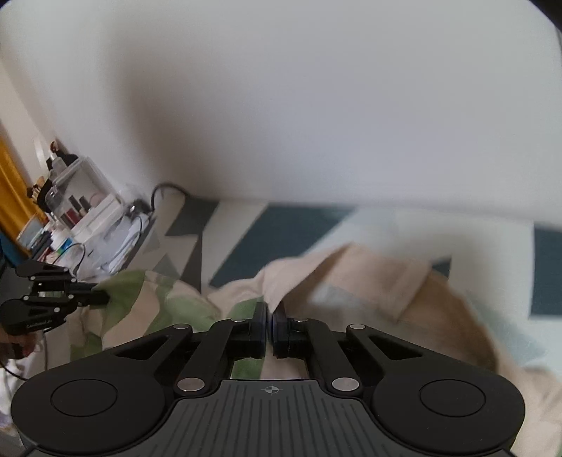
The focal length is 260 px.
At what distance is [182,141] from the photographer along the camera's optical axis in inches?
10.95

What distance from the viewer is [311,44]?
13.4cm

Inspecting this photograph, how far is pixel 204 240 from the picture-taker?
31.6 cm

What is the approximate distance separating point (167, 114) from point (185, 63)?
77 millimetres

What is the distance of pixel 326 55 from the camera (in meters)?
0.14

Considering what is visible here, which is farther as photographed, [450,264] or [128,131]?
[128,131]

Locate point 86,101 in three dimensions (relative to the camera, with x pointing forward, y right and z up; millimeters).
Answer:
(305, -295, 230)

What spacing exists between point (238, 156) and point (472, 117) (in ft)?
0.69

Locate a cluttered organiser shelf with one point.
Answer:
[73, 210]

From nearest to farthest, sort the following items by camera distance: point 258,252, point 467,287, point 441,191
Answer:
point 467,287, point 441,191, point 258,252

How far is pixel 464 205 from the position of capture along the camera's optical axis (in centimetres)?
15.8

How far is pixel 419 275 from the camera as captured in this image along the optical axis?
0.14 m

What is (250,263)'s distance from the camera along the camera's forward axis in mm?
246

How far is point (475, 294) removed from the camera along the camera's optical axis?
124 mm

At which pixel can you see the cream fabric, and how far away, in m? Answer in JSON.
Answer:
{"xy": [369, 281], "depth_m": 0.149}

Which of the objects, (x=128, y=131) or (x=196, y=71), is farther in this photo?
(x=128, y=131)

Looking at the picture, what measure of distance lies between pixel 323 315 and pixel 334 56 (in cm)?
16.3

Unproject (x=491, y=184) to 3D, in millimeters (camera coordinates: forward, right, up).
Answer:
(131, 156, 42)

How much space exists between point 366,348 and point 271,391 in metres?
0.03
